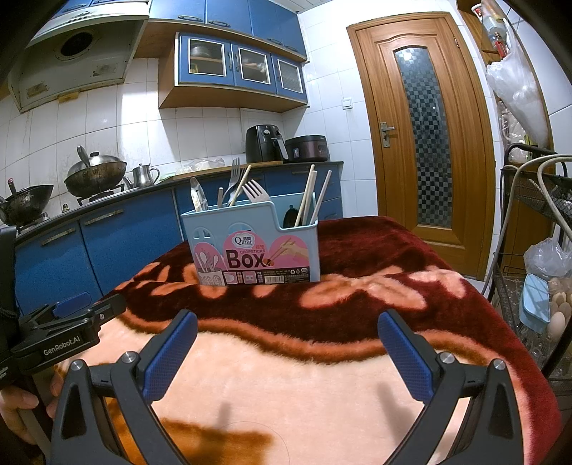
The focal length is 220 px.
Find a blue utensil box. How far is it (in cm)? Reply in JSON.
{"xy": [241, 243], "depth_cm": 28.0}
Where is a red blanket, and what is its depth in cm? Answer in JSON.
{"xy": [286, 375], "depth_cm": 14.5}
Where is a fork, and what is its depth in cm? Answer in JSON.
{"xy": [253, 189], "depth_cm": 26.9}
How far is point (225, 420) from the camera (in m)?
0.108
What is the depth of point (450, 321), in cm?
15.4
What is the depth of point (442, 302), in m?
0.184
